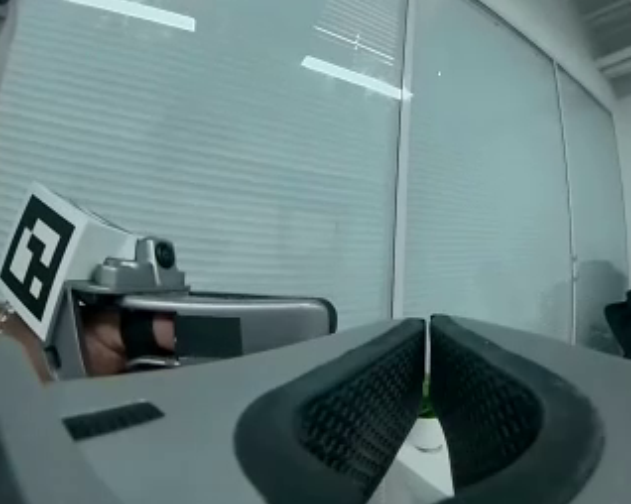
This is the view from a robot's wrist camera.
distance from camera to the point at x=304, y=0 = 70.7 cm
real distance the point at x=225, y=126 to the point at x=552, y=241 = 140.4 cm
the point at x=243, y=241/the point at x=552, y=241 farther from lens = the point at x=552, y=241
